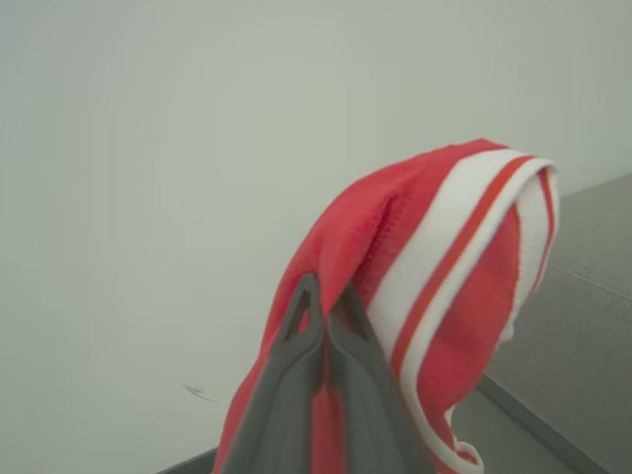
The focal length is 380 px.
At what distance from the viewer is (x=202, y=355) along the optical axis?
55.2cm

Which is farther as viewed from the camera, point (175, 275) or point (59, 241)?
point (175, 275)

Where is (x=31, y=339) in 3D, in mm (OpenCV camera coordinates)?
(-342, 123, 454)

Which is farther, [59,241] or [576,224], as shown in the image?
[576,224]

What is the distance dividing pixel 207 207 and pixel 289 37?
9.00 inches

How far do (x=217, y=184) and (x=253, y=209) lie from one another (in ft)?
0.189

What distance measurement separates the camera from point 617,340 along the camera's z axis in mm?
399

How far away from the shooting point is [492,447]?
1.983 ft

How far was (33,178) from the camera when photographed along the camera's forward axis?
1.301ft

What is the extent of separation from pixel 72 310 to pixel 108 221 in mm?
121

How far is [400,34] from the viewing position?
1.588 feet

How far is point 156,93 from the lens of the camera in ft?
1.348

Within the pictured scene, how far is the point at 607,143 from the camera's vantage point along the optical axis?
0.722m

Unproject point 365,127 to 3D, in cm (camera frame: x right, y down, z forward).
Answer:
(6.9, -15.2, 51.8)

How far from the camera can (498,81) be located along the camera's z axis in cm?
56.8

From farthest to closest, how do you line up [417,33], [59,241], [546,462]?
[546,462] → [417,33] → [59,241]

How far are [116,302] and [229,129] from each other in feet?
0.851
